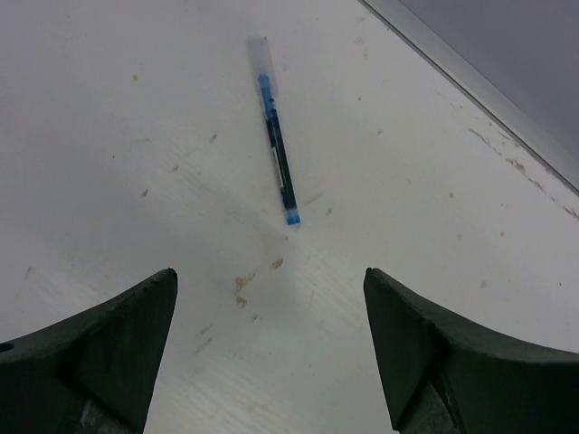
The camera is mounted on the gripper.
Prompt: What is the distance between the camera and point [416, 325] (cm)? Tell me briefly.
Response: From the viewpoint of this photo, point [416, 325] is 9.4 centimeters away.

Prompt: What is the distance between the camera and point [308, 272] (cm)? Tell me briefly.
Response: From the viewpoint of this photo, point [308, 272] is 26.3 centimeters away.

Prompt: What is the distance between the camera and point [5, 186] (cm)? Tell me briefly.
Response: From the viewpoint of this photo, point [5, 186] is 23.5 centimeters away.

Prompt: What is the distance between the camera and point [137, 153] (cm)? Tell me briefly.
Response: From the viewpoint of this photo, point [137, 153] is 24.9 centimeters away.

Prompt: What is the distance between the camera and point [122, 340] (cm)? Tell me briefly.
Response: From the viewpoint of this photo, point [122, 340] is 9.8 centimeters away.

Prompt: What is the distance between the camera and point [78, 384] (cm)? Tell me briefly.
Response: From the viewpoint of this photo, point [78, 384] is 7.7 centimeters away.

